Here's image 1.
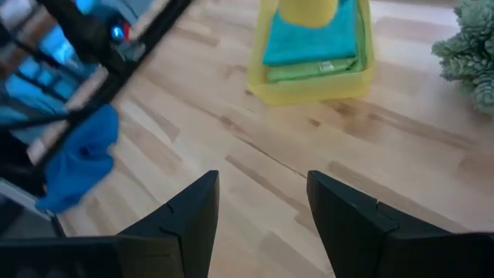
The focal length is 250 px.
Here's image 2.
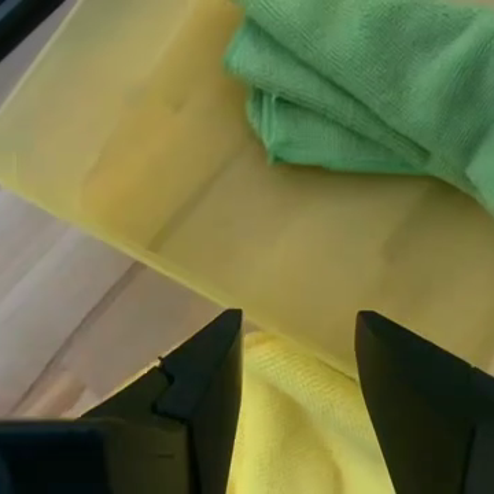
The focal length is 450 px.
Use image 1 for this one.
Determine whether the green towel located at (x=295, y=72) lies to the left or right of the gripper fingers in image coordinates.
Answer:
right
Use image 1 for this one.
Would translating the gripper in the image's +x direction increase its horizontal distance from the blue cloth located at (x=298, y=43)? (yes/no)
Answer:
no
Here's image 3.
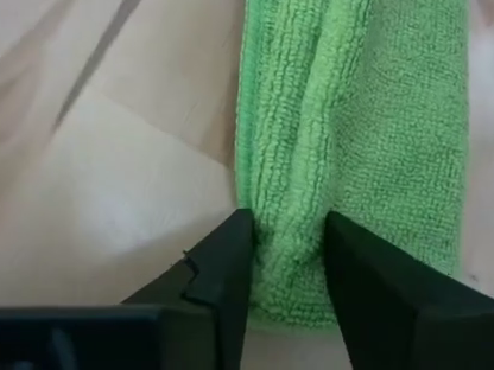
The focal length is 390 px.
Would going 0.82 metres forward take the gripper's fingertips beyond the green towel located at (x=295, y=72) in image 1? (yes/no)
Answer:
yes
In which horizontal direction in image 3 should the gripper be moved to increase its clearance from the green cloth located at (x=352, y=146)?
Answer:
left
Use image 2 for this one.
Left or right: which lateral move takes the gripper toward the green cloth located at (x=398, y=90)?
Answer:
right
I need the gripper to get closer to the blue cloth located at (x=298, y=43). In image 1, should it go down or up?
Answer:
up
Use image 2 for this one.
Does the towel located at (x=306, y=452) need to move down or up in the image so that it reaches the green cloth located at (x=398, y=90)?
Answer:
up
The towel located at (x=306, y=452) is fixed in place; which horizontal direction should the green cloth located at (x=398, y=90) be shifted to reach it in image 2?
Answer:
left
